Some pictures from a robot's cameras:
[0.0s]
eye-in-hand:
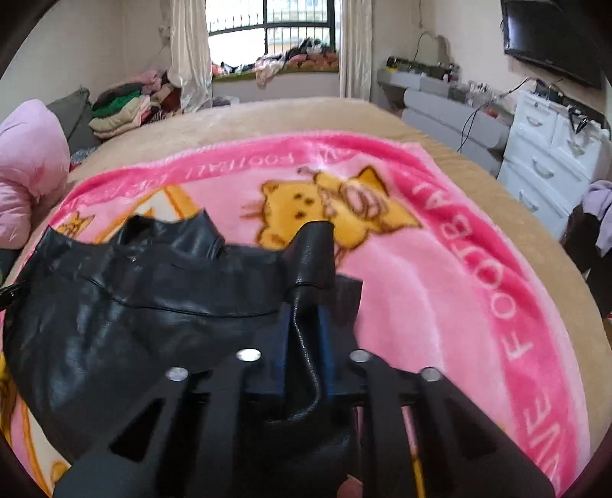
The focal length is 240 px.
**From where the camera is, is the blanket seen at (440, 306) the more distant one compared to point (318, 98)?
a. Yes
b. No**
b. No

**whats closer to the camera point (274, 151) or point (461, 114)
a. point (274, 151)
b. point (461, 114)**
a. point (274, 151)

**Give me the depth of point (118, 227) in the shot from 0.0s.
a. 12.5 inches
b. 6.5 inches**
a. 12.5 inches

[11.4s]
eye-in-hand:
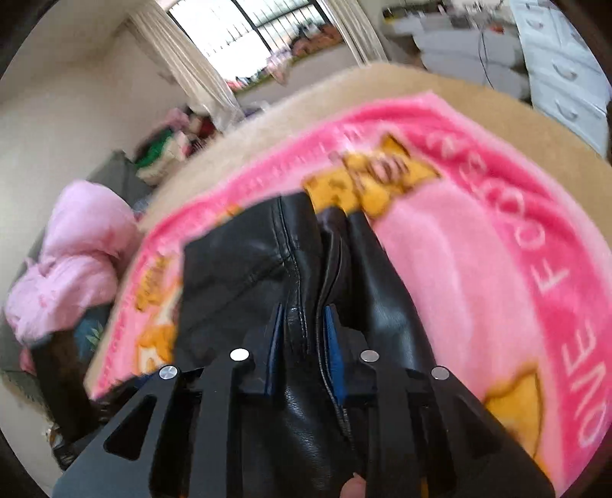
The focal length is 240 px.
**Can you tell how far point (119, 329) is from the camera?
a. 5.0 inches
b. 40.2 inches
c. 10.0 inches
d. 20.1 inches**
d. 20.1 inches

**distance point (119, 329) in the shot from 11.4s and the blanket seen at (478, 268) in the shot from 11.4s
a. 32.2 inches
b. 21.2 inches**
a. 32.2 inches

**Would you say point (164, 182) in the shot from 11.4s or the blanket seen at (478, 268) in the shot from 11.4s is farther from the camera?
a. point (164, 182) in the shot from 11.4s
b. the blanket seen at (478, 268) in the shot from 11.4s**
a. point (164, 182) in the shot from 11.4s

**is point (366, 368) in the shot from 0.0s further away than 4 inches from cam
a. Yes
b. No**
b. No

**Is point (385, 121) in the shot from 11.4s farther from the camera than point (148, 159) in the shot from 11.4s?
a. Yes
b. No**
b. No

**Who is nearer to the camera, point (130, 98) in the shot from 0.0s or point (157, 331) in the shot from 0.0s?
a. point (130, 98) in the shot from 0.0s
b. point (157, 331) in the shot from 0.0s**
b. point (157, 331) in the shot from 0.0s

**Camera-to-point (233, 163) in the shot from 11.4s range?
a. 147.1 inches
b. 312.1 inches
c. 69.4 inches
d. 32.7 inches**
d. 32.7 inches

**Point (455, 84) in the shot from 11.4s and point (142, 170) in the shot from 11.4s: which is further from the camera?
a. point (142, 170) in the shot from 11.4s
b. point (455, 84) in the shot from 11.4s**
a. point (142, 170) in the shot from 11.4s

